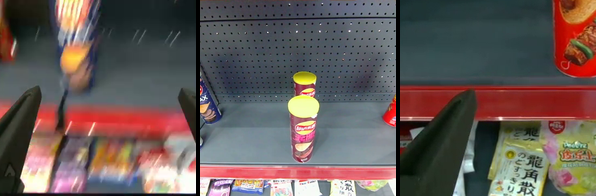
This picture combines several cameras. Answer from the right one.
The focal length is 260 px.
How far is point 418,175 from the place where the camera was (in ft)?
0.274

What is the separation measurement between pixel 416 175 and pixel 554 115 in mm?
224

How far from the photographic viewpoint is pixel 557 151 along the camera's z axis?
0.541 meters

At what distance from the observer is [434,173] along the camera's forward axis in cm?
8.7

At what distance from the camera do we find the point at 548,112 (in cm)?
29.1

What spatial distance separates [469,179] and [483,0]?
1.405ft

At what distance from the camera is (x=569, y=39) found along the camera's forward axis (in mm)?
248

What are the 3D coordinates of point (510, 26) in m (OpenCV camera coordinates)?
(0.019, -0.100, 0.382)

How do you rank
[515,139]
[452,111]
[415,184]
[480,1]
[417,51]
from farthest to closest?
[515,139], [480,1], [417,51], [452,111], [415,184]

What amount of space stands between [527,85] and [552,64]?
43 millimetres

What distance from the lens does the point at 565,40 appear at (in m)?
0.252

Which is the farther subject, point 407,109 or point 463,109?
point 407,109

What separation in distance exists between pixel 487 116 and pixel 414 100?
8.2cm

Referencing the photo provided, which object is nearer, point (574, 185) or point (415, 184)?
point (415, 184)

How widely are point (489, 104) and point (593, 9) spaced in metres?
0.148

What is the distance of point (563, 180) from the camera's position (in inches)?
22.52

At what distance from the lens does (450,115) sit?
0.110 metres

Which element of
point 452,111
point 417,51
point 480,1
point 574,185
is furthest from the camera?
point 574,185

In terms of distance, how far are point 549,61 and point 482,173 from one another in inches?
17.86

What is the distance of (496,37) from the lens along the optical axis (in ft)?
1.201

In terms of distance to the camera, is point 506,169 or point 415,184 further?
point 506,169

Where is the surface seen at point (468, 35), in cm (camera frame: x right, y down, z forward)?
(-3.7, -8.6, 38.1)

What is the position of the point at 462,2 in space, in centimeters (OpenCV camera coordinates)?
(-5.5, -15.6, 46.2)
